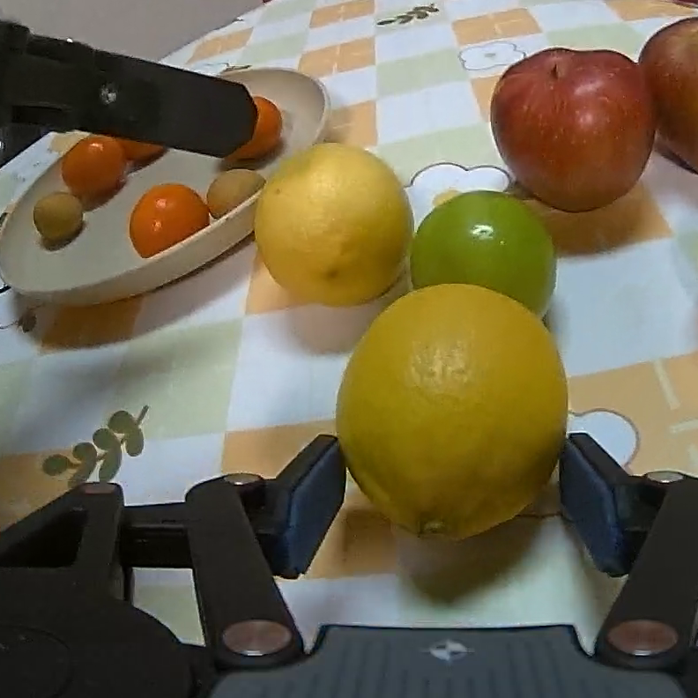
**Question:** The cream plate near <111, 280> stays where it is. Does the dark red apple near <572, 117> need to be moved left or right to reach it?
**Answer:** Left.

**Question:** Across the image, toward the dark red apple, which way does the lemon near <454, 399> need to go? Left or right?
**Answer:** Right.

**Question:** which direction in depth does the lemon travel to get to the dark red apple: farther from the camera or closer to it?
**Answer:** Farther.

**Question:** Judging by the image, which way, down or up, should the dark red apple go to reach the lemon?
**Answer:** Down.

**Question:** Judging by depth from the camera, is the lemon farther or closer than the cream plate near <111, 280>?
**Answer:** Closer.

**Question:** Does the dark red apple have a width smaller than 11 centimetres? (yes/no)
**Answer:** Yes.

